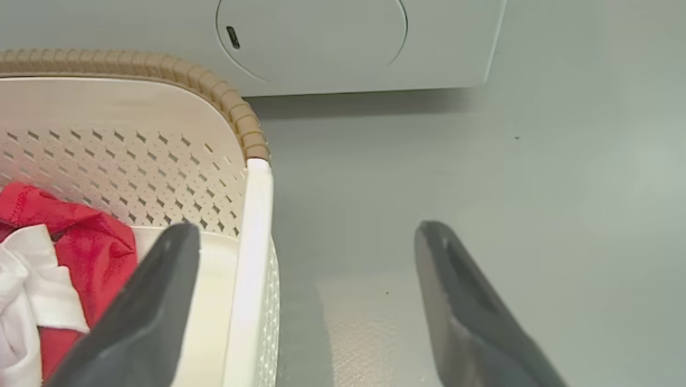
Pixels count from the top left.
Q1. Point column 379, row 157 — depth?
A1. Maybe 38.7 centimetres.

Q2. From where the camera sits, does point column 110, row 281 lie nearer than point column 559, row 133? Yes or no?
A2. yes

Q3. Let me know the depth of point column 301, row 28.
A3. Roughly 34.0 centimetres.

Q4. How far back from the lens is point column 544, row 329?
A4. I'd estimate 31.6 centimetres.

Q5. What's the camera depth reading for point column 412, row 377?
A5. Roughly 31.1 centimetres from the viewpoint.

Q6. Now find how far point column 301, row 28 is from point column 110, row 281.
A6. 19.2 centimetres or so.

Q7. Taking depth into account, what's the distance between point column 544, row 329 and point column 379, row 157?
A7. Straight line: 15.5 centimetres.

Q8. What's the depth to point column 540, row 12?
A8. About 43.6 centimetres from the camera.

